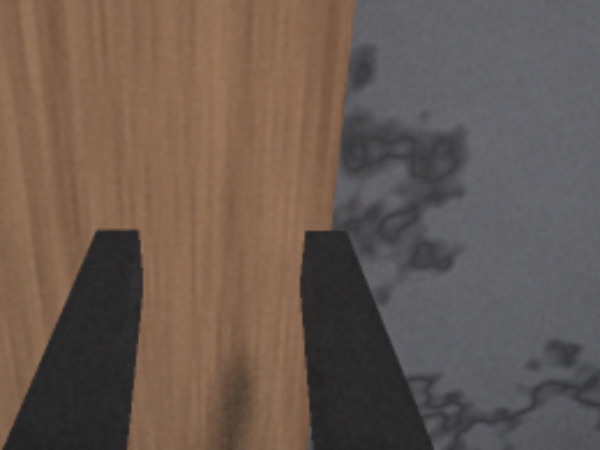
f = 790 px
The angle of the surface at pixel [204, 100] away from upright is 90 degrees.
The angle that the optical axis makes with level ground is 54 degrees.
